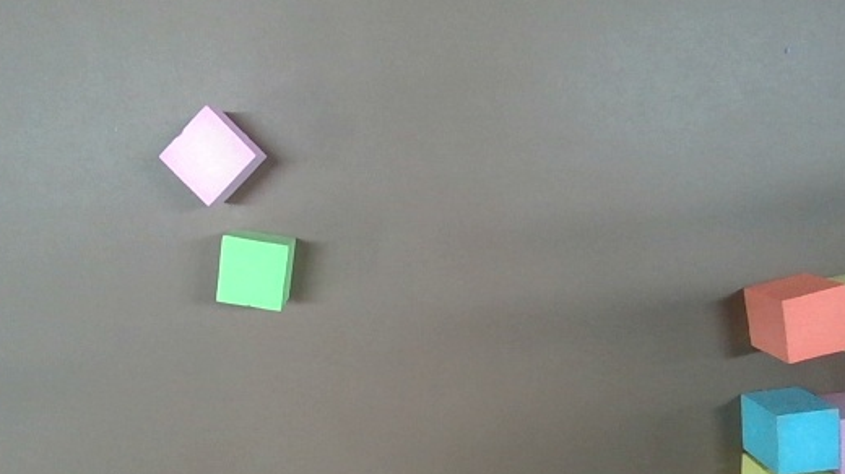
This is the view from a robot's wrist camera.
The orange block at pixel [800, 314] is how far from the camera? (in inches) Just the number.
21.7
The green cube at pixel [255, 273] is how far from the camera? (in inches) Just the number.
21.9
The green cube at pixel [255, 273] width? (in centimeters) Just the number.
6.3
